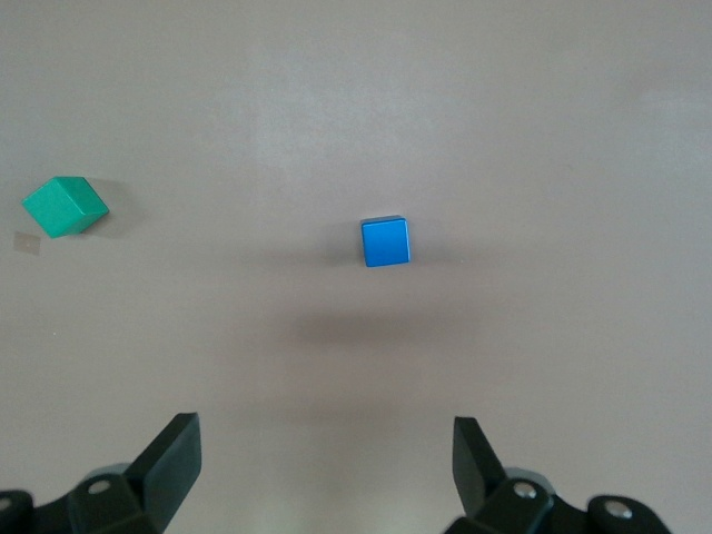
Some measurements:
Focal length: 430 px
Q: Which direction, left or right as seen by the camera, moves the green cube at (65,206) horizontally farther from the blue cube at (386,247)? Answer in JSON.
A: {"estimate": "left"}
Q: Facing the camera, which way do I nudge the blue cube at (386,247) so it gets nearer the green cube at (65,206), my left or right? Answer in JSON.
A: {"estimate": "right"}
